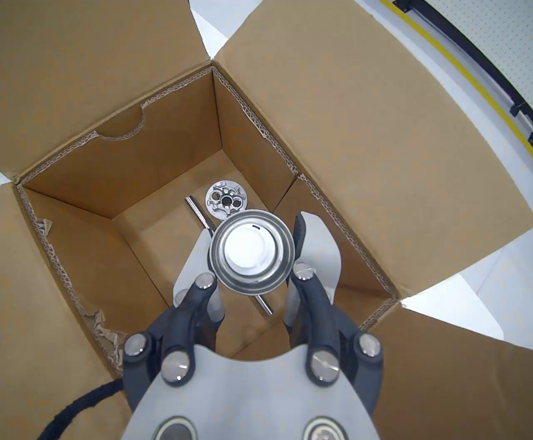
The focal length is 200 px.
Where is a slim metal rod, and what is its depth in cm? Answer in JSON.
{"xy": [189, 199], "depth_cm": 32.6}
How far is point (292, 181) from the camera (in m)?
0.213
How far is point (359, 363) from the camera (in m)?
0.060
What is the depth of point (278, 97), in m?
0.187
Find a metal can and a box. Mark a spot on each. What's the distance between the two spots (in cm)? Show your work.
Metal can: pixel (252, 246), depth ≈ 9.0 cm
Box: pixel (121, 119), depth ≈ 19.2 cm
Difference across the image ≈ 17.4 cm
Depth difference = 19.2 − 9.0 = 10.2 cm
Distance = √(difference across the image² + depth difference²) = √(17.4² + 10.2²) = 20.2 cm
